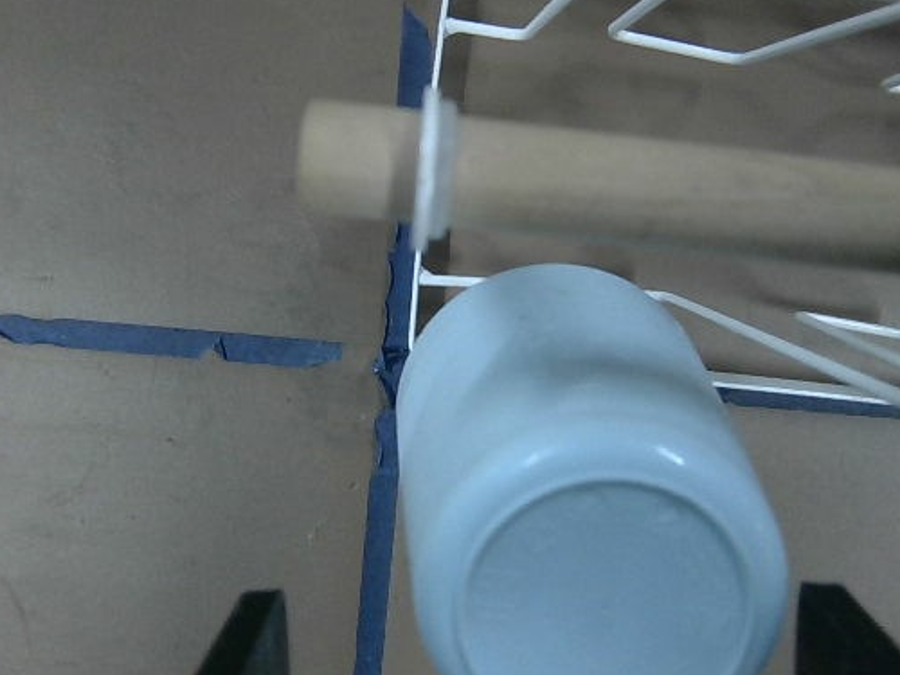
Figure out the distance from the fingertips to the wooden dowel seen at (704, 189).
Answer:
That's about 0.097 m.
